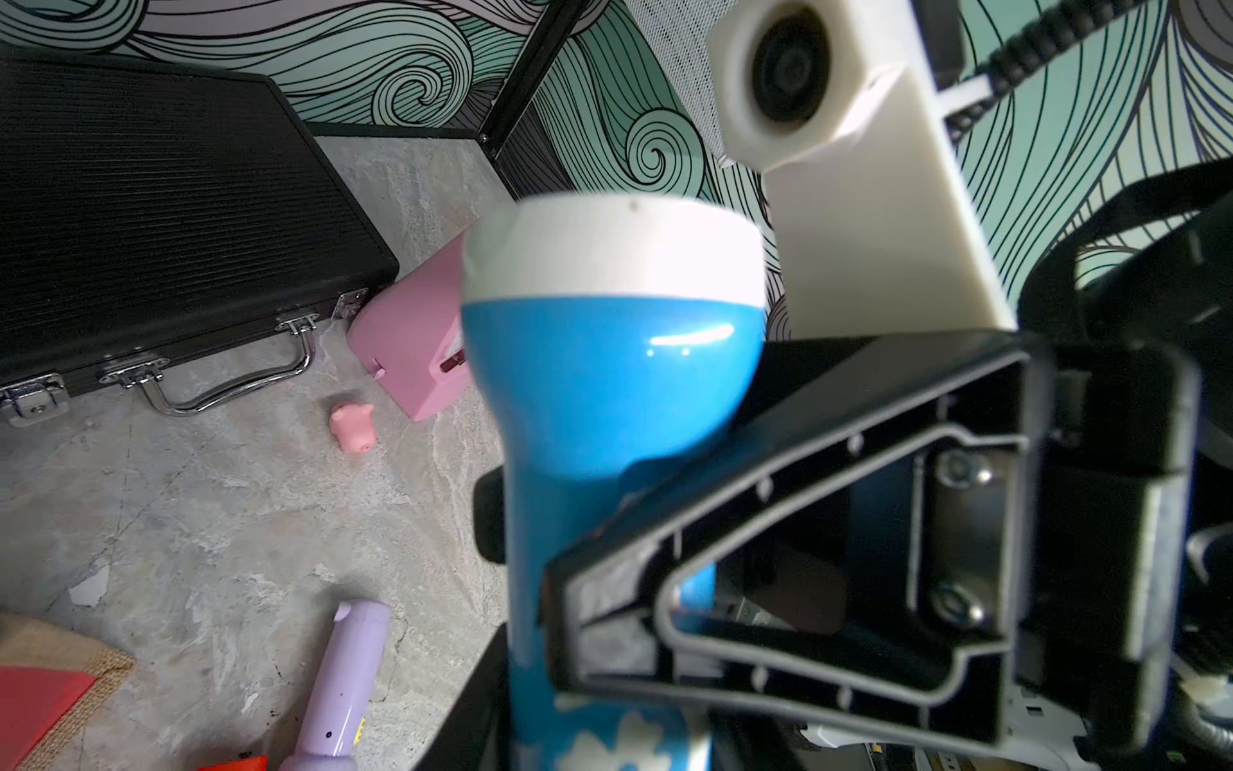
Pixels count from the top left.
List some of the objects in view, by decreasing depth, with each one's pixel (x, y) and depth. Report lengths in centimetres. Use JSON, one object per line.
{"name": "small pink pig figurine", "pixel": [351, 423], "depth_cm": 37.4}
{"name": "purple flashlight", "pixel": [329, 734], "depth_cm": 28.1}

